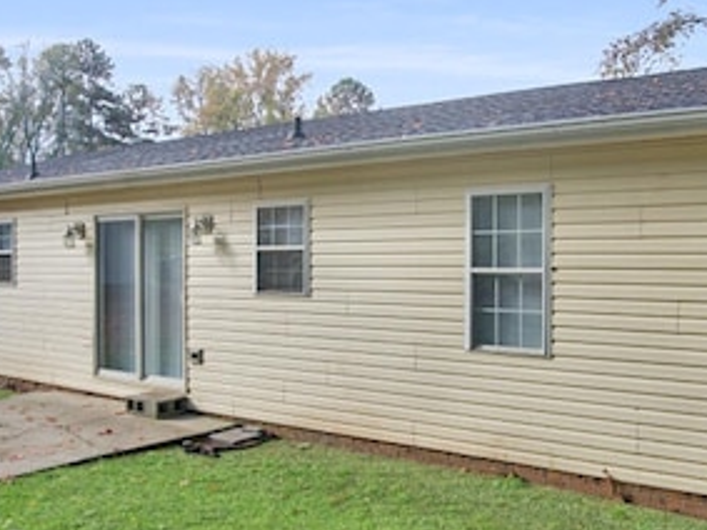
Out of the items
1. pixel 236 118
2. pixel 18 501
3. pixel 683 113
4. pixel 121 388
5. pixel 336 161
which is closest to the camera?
pixel 683 113

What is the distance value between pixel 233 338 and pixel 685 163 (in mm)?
4522

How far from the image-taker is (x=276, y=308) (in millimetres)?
7520

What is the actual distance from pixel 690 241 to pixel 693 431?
1.18 meters

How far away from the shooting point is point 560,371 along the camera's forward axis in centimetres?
554

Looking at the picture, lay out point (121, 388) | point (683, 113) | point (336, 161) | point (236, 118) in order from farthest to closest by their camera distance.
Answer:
point (236, 118)
point (121, 388)
point (336, 161)
point (683, 113)

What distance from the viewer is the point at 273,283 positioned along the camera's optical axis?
761cm

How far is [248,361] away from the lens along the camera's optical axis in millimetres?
7771

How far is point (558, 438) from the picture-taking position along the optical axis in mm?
5541

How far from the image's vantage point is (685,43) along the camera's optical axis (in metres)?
16.3

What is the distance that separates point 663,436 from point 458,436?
1.62 meters

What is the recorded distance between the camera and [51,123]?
42.2 metres

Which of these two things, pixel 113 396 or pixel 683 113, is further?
pixel 113 396

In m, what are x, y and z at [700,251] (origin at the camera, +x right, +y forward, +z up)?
(2.15, 4.89, 0.09)

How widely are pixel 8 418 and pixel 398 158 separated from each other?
4699 millimetres

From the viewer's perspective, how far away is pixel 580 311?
545 centimetres

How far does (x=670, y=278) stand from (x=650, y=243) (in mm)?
264

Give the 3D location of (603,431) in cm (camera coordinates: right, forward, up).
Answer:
(167, 530, -111)

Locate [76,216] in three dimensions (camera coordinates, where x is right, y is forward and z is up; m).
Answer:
(-3.04, 9.79, 0.52)

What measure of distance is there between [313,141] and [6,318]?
17.4 ft

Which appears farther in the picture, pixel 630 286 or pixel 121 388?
pixel 121 388

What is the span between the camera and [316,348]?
7.17 meters

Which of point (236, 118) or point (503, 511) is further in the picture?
point (236, 118)
